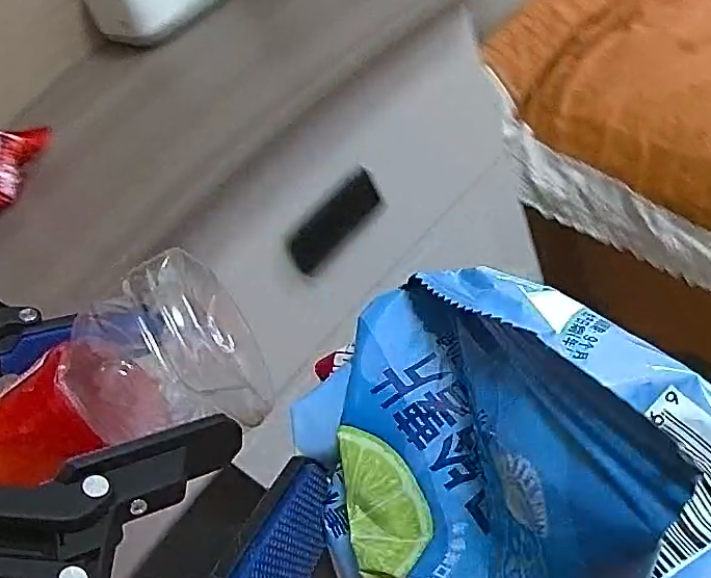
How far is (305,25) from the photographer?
43.0cm

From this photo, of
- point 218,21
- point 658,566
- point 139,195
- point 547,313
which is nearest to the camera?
point 658,566

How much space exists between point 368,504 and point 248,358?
83 mm

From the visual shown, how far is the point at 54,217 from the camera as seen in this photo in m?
0.40

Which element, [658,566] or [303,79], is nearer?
[658,566]

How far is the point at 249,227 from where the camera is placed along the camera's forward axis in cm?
37.9

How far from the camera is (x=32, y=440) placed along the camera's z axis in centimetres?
16.0

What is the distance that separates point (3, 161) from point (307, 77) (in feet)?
0.87

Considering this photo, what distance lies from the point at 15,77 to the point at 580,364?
70.3 centimetres

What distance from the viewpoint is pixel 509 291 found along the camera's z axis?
0.343ft

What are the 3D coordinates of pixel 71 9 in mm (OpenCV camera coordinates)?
(-335, -297, 612)

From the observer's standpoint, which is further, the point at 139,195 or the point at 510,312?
the point at 139,195

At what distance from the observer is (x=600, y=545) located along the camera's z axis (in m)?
0.07

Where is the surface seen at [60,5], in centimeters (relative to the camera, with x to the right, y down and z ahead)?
(-34.4, -29.8, 60.1)

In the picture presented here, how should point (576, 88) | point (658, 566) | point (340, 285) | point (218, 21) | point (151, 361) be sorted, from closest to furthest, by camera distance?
point (658, 566), point (151, 361), point (340, 285), point (218, 21), point (576, 88)

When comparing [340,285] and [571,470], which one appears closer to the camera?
[571,470]

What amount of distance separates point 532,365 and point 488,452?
0.01 metres

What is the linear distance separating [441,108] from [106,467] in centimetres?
36.4

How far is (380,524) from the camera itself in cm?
9.9

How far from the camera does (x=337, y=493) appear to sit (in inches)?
4.30

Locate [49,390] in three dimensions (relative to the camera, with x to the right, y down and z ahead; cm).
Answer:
(-8.6, 2.6, 16.0)

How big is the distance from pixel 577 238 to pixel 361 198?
454 mm

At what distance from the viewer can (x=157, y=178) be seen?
0.36 m
